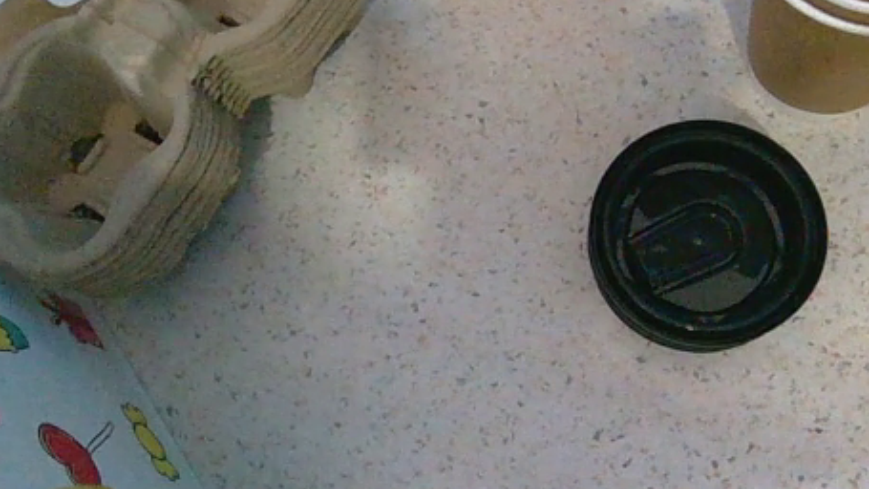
If you stood in front of the camera, facing it, which way, left or right, would you turn your head to look straight at the black lid?
Options: right | left
left
Scanning sideways across the image, starting from which edge, left or right, would the black lid turn up sooner?
Options: right | left
right
